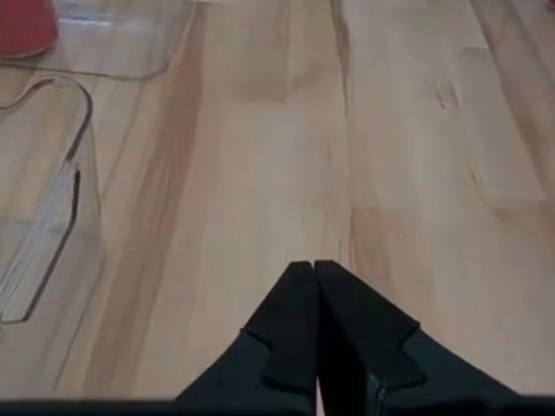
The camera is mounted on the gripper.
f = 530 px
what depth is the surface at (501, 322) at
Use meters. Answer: approx. 0.301 meters
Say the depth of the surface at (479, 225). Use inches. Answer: approx. 13.7 inches
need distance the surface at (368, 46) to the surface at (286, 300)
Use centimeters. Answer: approx. 43.4 centimeters
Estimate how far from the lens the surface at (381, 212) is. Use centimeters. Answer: approx. 34.9 centimeters
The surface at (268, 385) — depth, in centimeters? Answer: approx. 6.0 centimeters
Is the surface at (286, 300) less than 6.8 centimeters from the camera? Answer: no
